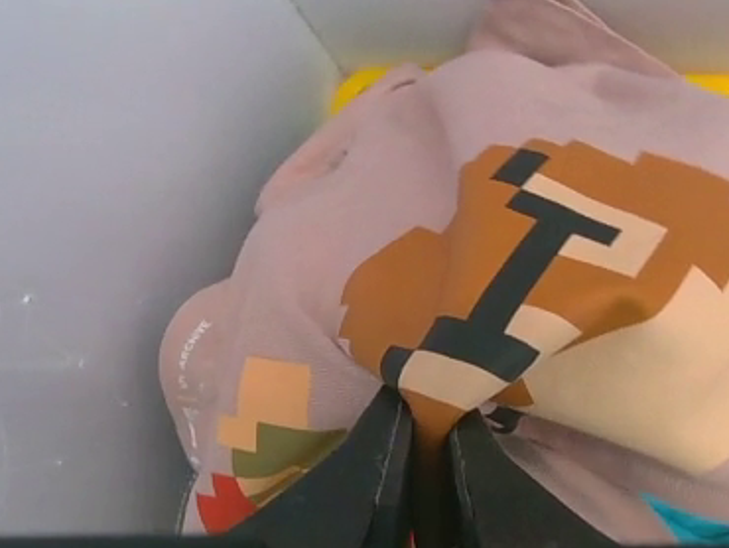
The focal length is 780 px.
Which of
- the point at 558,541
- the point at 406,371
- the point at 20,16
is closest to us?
the point at 558,541

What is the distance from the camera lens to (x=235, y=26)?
12.83 inches

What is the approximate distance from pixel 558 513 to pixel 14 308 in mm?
199

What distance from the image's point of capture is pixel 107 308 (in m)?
0.273

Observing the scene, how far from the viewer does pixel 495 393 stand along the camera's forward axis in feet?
0.432

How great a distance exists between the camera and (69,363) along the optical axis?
26.0 cm

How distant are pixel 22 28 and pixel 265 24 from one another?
0.135 m

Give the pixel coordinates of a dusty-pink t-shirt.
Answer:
(647,166)

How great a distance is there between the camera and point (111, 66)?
263 millimetres

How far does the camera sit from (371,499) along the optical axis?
0.090 metres

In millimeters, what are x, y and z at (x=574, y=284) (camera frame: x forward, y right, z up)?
(131, 36, -2)

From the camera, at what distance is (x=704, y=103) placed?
18.4cm

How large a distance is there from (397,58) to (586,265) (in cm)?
28.8

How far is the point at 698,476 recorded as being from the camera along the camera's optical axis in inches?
5.48

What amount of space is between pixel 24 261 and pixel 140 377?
0.072m

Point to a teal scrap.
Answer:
[726,533]

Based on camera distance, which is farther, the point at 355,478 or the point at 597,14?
the point at 597,14

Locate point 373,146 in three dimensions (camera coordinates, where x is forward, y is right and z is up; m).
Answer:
(0.200, 0.003, 0.032)
